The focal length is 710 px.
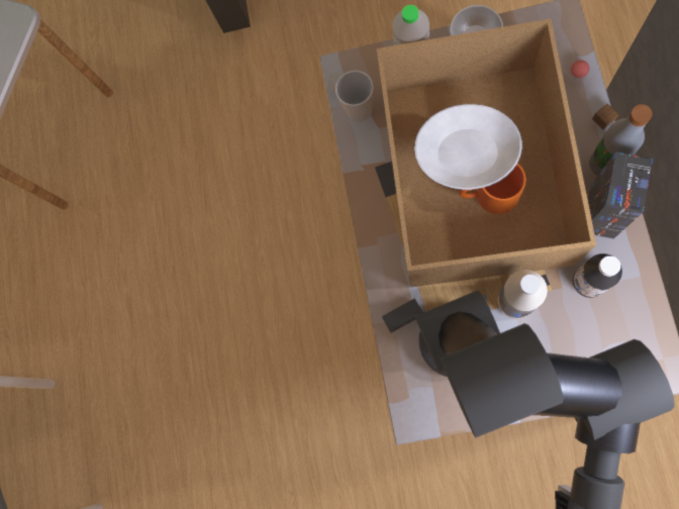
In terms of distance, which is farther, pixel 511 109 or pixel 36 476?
pixel 36 476

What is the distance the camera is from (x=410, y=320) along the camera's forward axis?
1.294 m

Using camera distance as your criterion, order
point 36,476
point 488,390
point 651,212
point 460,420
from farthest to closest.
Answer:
point 36,476
point 651,212
point 460,420
point 488,390

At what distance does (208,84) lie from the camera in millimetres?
2187

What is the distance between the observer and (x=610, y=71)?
2039 millimetres

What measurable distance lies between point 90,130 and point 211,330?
2.461 feet

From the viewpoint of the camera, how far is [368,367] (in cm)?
195.2

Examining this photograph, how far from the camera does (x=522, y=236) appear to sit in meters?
1.321

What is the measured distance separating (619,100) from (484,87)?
0.643 meters

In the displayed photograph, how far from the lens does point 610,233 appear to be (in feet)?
4.183

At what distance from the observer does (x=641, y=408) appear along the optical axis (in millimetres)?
876

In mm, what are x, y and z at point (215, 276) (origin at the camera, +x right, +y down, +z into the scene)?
(-358, 63, 2058)

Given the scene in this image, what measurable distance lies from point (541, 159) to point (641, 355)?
0.551 metres

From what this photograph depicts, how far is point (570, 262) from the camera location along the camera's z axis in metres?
1.260

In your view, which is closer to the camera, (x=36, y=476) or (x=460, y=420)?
(x=460, y=420)

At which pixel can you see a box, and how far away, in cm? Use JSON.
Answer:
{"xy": [618, 194], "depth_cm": 113.4}

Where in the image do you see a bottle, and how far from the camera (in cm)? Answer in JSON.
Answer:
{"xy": [621, 137], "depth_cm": 117.1}

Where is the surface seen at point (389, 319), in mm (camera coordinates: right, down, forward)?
(90, 117, 1285)

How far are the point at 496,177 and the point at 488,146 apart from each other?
79 millimetres
